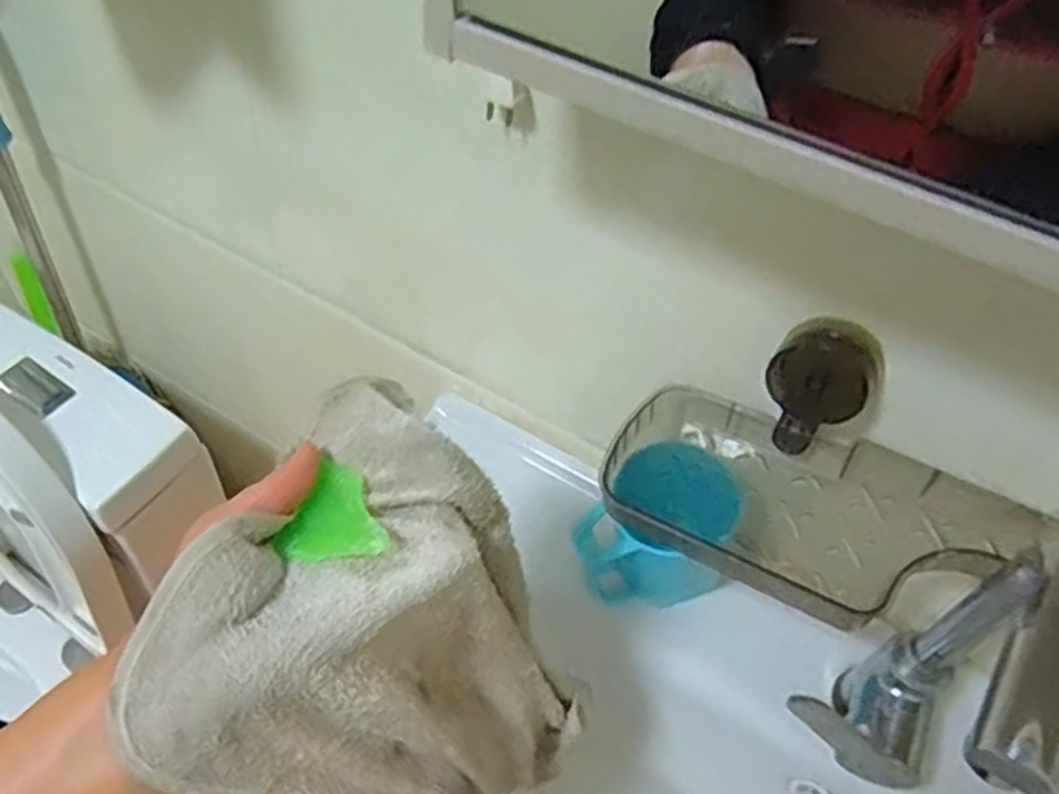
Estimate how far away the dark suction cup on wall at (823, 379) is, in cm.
48.8
